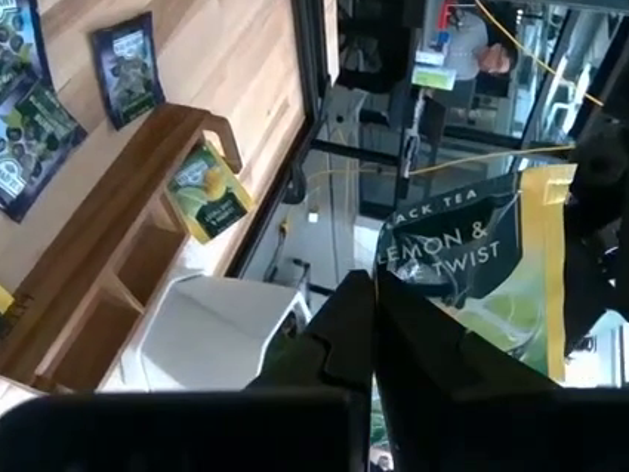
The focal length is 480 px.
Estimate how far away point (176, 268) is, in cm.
48.7
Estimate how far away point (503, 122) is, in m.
4.453
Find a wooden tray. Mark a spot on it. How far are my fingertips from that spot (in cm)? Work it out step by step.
Where the fingertips would meet: at (379, 289), depth ≈ 10.9 cm
Wooden tray: at (88, 292), depth ≈ 31.3 cm
Forward = object depth − fingertip depth = 31.3 − 10.9 = 20.4 cm
Right of the fingertips ≈ -17.2 cm
Down from the fingertips ≈ 3.7 cm
Distance = √(forward² + right² + down²) = √(20.4² + (-17.2)² + 3.7²) = 26.9 cm
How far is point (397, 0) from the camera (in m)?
2.643
